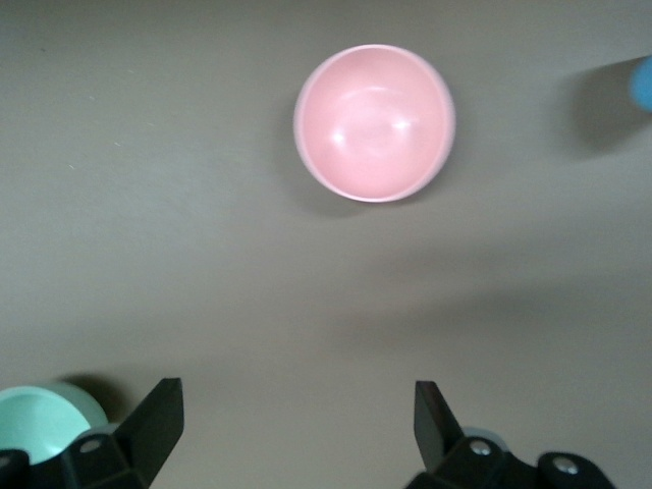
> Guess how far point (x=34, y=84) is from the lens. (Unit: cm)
Around 41.8 centimeters.
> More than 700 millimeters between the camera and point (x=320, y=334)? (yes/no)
No
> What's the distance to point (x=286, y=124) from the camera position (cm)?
About 40.5 centimeters.
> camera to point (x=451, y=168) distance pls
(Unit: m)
Roughly 0.399 meters from the viewpoint.
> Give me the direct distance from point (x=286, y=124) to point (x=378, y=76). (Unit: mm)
Around 103 millimeters, point to point.
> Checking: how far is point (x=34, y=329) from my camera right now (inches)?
The depth is 17.6 inches.
